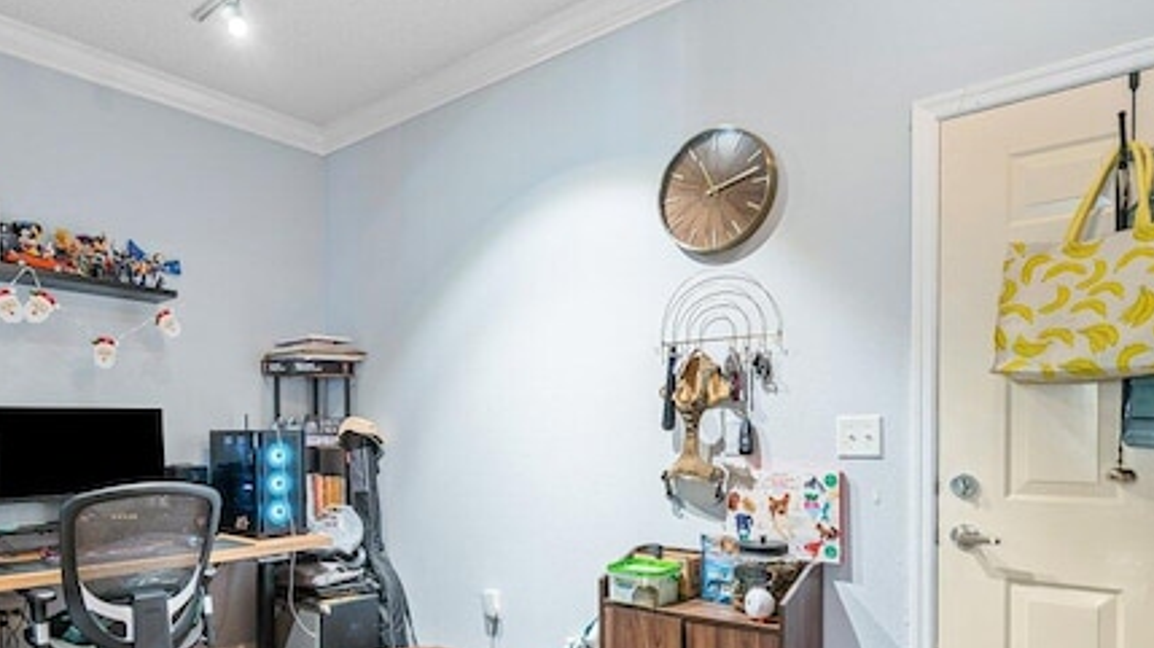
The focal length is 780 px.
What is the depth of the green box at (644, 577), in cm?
240.8
